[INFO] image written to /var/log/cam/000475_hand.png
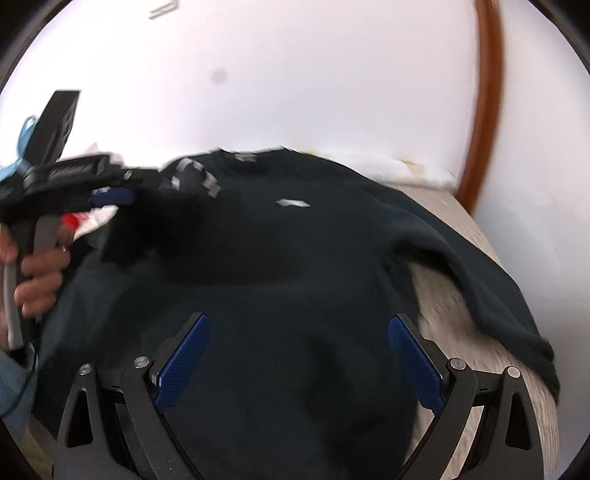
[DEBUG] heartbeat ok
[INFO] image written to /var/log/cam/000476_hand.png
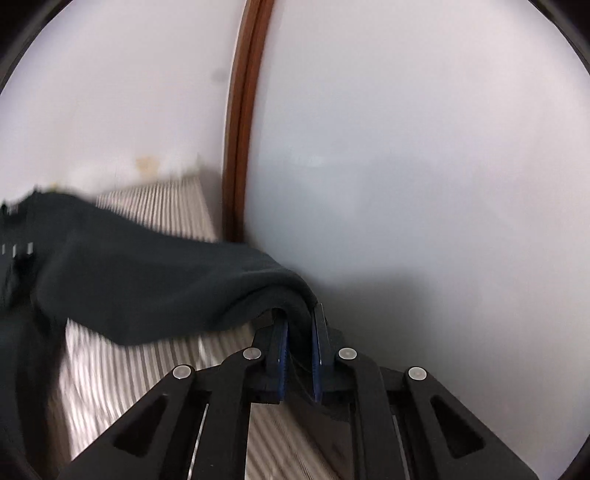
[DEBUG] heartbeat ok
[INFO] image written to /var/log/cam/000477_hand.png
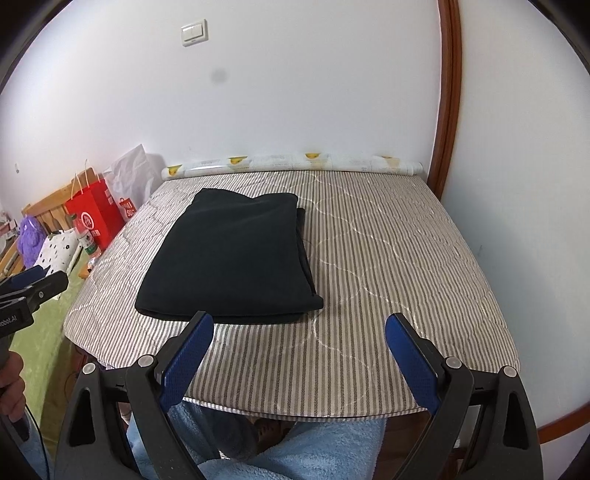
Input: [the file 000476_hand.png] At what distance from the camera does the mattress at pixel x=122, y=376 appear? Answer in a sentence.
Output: Its depth is about 6 inches.
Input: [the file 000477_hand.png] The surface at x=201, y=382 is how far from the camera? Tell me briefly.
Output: Close to 9 inches.
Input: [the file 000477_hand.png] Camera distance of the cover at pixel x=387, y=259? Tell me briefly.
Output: Approximately 16 inches.
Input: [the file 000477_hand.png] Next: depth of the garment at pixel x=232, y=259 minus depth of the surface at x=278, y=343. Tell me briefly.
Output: Around 2 inches deeper.
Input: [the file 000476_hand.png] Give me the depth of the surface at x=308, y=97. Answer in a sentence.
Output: It's 11 inches away.
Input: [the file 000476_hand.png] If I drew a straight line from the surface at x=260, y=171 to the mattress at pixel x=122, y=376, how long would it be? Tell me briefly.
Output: Around 16 inches.
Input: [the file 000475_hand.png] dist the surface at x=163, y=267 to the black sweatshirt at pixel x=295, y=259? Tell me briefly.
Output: Close to 7 inches.
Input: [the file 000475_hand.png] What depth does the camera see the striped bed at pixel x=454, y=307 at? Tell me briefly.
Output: 10 inches.
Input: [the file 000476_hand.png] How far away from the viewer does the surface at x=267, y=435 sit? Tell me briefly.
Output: Around 6 inches.
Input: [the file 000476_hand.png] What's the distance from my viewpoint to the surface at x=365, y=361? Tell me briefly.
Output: Maybe 3 inches.
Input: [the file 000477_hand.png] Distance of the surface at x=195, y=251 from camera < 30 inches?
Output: Yes
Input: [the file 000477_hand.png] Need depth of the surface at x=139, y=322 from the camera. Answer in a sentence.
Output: It's roughly 12 inches from the lens.
